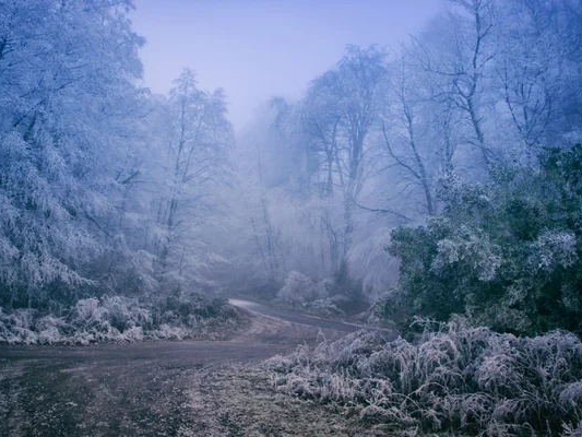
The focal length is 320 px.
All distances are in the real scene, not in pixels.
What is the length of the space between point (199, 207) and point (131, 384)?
12654 millimetres

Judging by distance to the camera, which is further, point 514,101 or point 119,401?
point 514,101

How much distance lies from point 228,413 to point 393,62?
14.4m

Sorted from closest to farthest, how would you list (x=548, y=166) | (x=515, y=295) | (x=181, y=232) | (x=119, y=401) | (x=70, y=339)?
(x=119, y=401) < (x=515, y=295) < (x=548, y=166) < (x=70, y=339) < (x=181, y=232)

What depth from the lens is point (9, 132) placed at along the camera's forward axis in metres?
7.45

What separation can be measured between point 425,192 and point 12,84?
14357mm

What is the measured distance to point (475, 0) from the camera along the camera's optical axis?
11.6 meters

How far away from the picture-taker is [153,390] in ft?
15.2

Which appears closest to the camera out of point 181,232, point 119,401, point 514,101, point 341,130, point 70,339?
point 119,401

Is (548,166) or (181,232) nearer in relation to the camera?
(548,166)

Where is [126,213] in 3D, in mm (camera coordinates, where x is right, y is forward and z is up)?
(-6486, 12326, 193)

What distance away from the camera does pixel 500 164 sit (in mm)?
6994

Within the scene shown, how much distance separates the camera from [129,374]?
532 centimetres

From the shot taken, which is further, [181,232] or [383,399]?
[181,232]

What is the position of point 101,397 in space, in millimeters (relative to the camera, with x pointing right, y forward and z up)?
(-2555, 4201, -2397)

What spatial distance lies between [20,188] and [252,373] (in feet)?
24.0

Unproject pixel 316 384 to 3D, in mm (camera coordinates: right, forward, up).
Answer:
(373, 4863, -2502)

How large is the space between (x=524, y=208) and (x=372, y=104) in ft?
49.6

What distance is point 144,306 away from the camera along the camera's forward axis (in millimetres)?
10452

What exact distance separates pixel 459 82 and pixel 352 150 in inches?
374

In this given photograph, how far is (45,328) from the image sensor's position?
7.45m

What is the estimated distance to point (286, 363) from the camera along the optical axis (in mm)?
5935

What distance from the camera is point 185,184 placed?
607 inches
